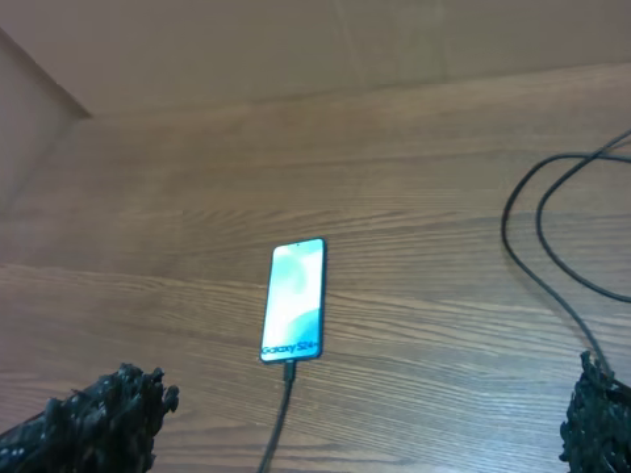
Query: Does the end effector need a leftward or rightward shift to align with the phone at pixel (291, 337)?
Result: left
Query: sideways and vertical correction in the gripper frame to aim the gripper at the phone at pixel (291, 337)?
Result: left: 9.2 cm, down: 24.5 cm
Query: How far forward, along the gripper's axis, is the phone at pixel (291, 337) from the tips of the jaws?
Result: 33.2 cm
